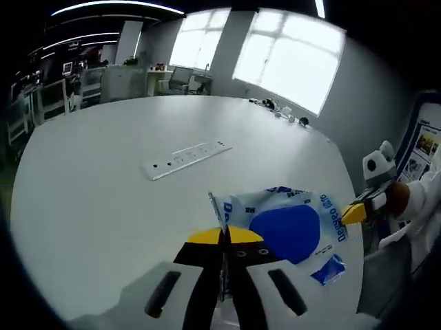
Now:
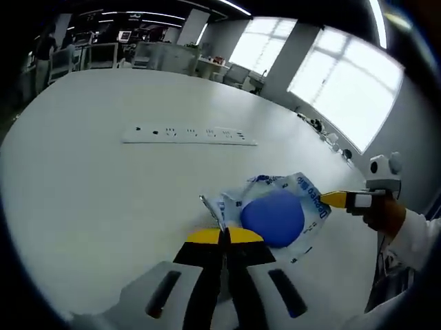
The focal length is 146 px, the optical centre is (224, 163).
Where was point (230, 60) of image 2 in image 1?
[170, 63]
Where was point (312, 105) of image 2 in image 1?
[260, 85]
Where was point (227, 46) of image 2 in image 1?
[165, 50]
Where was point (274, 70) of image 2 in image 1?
[216, 62]
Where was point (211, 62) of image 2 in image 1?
[154, 70]
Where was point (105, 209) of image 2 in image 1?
[178, 227]
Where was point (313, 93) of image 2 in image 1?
[258, 73]
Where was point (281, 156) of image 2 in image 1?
[252, 148]
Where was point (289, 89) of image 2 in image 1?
[234, 76]
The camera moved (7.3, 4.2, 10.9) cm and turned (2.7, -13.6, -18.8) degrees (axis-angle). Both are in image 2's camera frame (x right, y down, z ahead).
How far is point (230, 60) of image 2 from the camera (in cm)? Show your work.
In image 1: (170, 63)
Lens distortion: too large to triangulate
Estimated depth: about 352.2 cm
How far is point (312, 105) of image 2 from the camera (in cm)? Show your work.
In image 1: (260, 85)
Lens distortion: too large to triangulate
Estimated depth: about 198.2 cm
